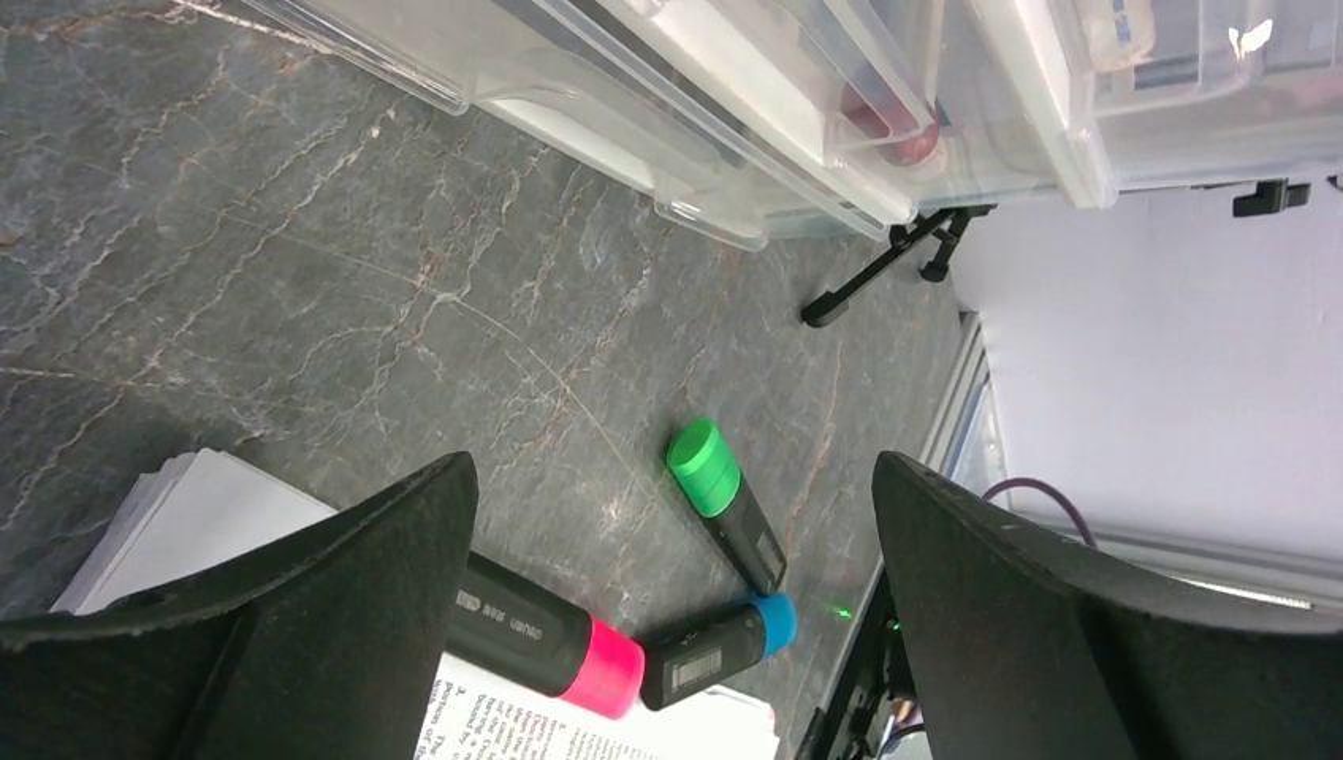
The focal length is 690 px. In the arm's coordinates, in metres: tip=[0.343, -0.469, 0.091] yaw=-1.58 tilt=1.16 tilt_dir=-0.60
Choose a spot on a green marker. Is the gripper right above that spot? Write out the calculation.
Green marker: at (702, 463)
Going straight down, the gripper lands at: (465, 445)
Error right in the image: about 0.096 m
Error up in the image: about -0.014 m
Image right, in the arm's axes = (cos(yaw), sin(yaw)) = (cos(-1.58), sin(-1.58)) = (-0.009, -1.000)
Image up, in the arm's axes = (-sin(yaw), cos(yaw)) = (1.000, -0.009)
Move = error right * image right + error up * image up = 0.096 * (-0.009, -1.000) + (-0.014) * (1.000, -0.009) = (-0.015, -0.096) m
Goal = tip + move = (0.343, -0.469) + (-0.015, -0.096) = (0.328, -0.565) m
Length of the move = sqrt((-0.015)^2 + (-0.096)^2) = 0.097 m
Lined up (within 0.02 m)? 0.097 >= 0.02, so no
